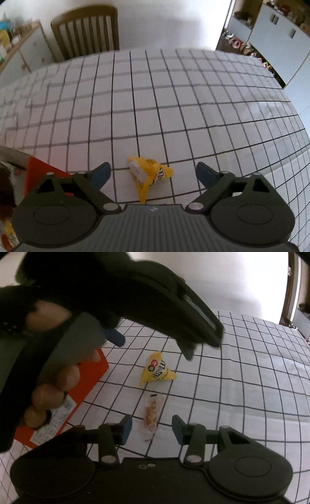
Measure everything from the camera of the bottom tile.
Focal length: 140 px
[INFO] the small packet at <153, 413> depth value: 187 millimetres
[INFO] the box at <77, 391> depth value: 207 millimetres
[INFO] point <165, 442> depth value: 163 millimetres
